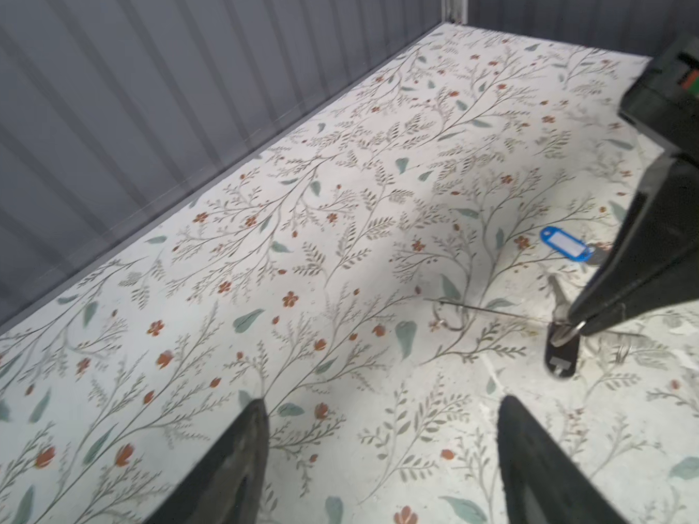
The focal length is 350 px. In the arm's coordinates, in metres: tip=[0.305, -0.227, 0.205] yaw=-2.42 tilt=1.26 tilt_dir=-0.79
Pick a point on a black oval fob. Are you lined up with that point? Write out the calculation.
Black oval fob: at (561, 356)
Where the gripper would land, going straight down: (433, 518)
Offset right in the picture ≈ 0.111 m
Offset up in the picture ≈ 0.089 m
Picture right, in the arm's axes = (cos(yaw), sin(yaw)) = (cos(-2.42), sin(-2.42)) = (-0.751, -0.661)
Picture up, in the arm's axes = (-sin(yaw), cos(yaw)) = (0.661, -0.751)
Move = offset right * picture right + offset up * picture up = 0.111 * (-0.751, -0.661) + 0.089 * (0.661, -0.751) = (-0.025, -0.140) m
Target = tip + move = (0.305, -0.227) + (-0.025, -0.140) = (0.280, -0.367) m
Distance to move = sqrt((-0.025)^2 + (-0.140)^2) = 0.142 m
Lined up (within 0.02 m)? 0.142 >= 0.02, so no
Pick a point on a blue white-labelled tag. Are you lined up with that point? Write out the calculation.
Blue white-labelled tag: at (564, 244)
Where the gripper would land, going straight down: (433, 518)
Offset right in the picture ≈ 0.154 m
Offset up in the picture ≈ 0.195 m
Picture right, in the arm's axes = (cos(yaw), sin(yaw)) = (cos(-2.42), sin(-2.42)) = (-0.751, -0.661)
Picture up, in the arm's axes = (-sin(yaw), cos(yaw)) = (0.661, -0.751)
Move = offset right * picture right + offset up * picture up = 0.154 * (-0.751, -0.661) + 0.195 * (0.661, -0.751) = (0.013, -0.248) m
Target = tip + move = (0.305, -0.227) + (0.013, -0.248) = (0.318, -0.475) m
Distance to move = sqrt(0.013^2 + (-0.248)^2) = 0.248 m
Lined up (within 0.02 m)? 0.248 >= 0.02, so no
